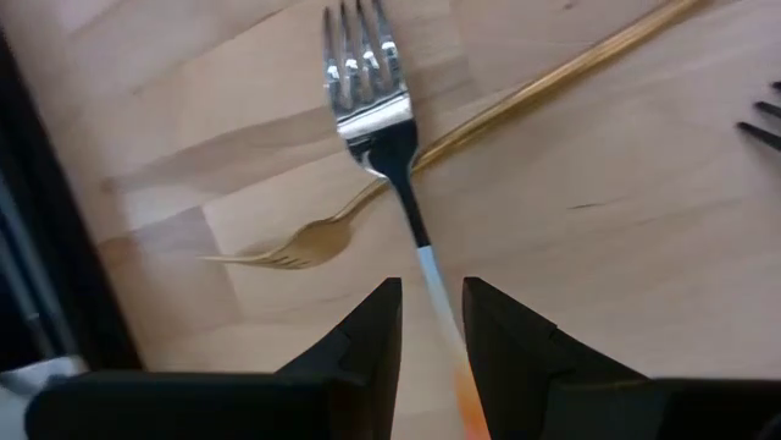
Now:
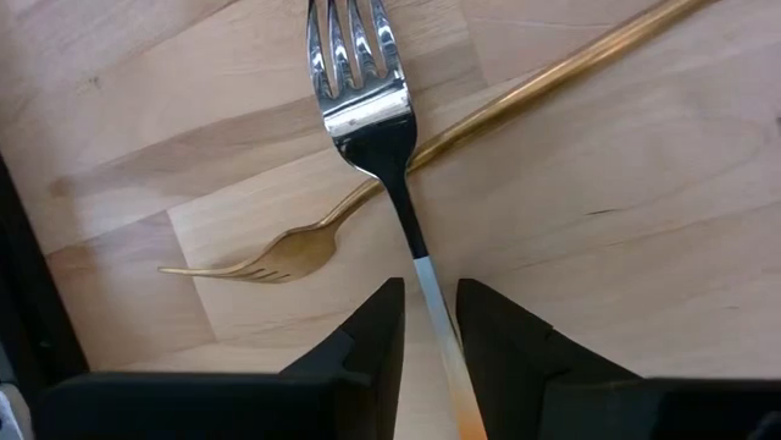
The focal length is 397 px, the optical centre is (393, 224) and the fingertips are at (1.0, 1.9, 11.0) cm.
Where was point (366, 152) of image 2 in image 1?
[374, 154]
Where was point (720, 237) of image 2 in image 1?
[690, 227]
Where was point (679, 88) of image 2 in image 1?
[650, 97]
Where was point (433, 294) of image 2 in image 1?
[434, 277]
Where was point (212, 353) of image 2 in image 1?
[242, 332]
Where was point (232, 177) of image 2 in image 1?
[258, 176]
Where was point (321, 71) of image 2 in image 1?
[335, 82]
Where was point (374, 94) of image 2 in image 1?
[381, 103]
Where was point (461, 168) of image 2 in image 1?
[460, 168]
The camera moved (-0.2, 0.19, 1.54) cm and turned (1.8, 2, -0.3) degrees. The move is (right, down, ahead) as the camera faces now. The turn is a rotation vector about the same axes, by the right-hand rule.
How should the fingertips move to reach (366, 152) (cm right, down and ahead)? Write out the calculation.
In image 1: (374, 154)
Lens distortion: small
Without the rotation = (374, 154) rotated by (-1.8, -2, 0.3) degrees = (361, 167)
Shift in y = 167 − 152 = 15 px
Pixels from centre = 167 − 224 = -57 px
Depth = (focal length × move down − pixels from centre × move ahead) / shift = (397 × 0.19 − (-57) × 1.54) / 15 = (75.43 − (-87.78)) / 15 = 163.21 / 15 = 10.9 cm
Right of the camera = (x − centre x) × depth / focal length = (366 − 393) × 10.9 / 397 = -0.7 cm
Down from the camera = (y − centre y) × depth / focal length = (152 − 224) × 10.9 / 397 = -2.0 cm
Offset = (right, down, depth) − fingertips = (-0.7, -2.0, 10.9) − (1.0, 1.9, 11.0) = (-1.7, -3.9, -0.1) cm
Would the fingertips close on that exact spot? no
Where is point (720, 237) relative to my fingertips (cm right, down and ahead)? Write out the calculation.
In image 1: (690, 227)
Lens distortion: small
Without the rotation = (690, 227) rotated by (-1.8, -2, 0.3) degrees = (669, 241)
Shift in x = 669 − 720 = -51 px
Pixels from centre = 669 − 393 = 276 px
Depth = (focal length × move right − pixels from centre × move ahead) / shift = (397 × (-0.2) − 276 × 1.54) / (-51) = (-79.4 − 425.04) / (-51) = -504.44 / (-51) = 9.9 cm
Right of the camera ≈ 8.3 cm
Down from the camera ≈ 0.3 cm
Offset = (right, down, depth) − fingertips = (8.3, 0.3, 9.9) − (1.0, 1.9, 11.0) = (7.3, -1.6, -1.1) cm
Would the fingertips close on that exact spot? no
